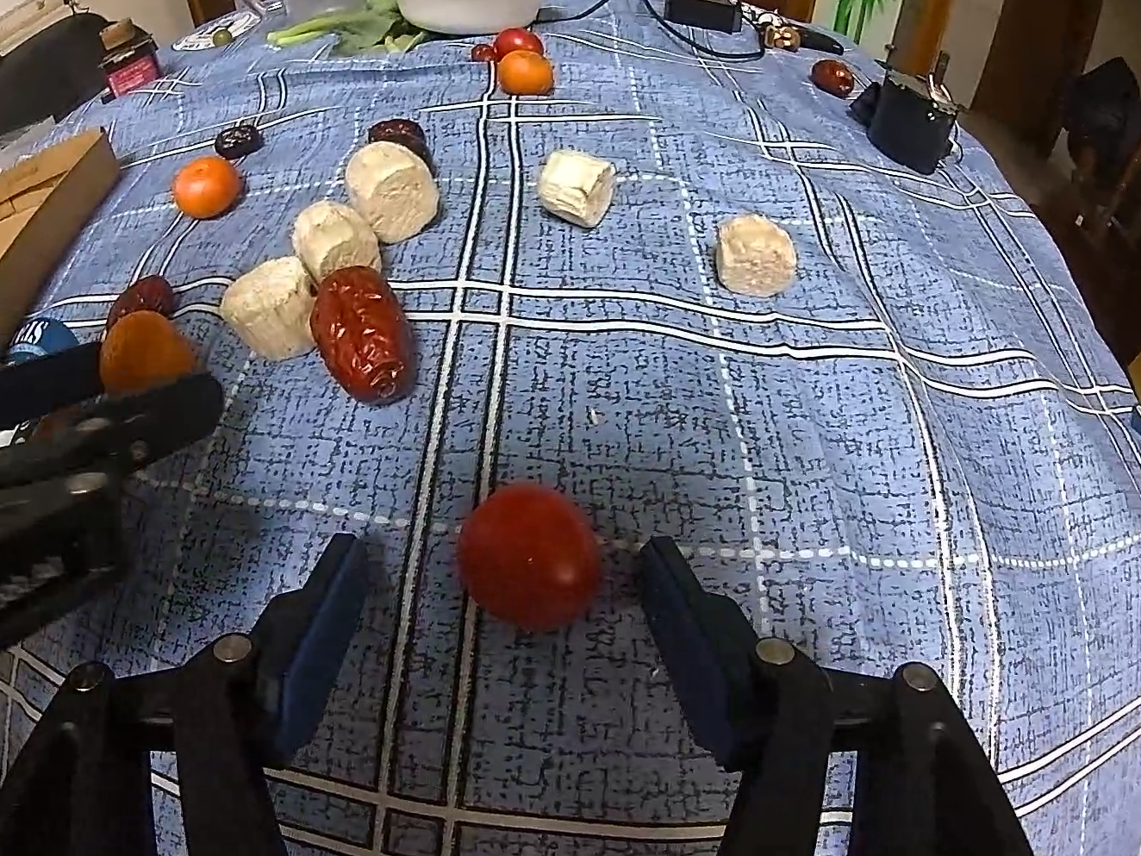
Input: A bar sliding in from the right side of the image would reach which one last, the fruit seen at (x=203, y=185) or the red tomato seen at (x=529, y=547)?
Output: the fruit
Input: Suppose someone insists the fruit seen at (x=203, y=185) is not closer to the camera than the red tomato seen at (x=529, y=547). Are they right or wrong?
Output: right
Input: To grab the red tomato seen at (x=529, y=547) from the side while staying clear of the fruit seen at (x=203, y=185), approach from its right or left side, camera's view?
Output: right
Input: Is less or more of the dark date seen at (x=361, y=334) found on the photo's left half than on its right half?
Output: more
